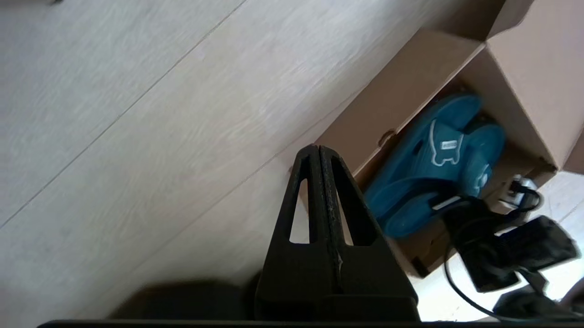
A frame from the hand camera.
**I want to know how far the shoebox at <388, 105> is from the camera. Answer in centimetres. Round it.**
approximately 41 centimetres

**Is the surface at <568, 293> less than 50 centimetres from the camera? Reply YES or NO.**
NO

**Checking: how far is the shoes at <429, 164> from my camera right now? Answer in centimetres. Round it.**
approximately 47 centimetres

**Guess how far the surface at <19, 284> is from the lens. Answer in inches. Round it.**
approximately 20 inches

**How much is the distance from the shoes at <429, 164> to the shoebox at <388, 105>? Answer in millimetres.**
approximately 134 millimetres

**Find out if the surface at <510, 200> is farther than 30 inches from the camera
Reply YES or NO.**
NO

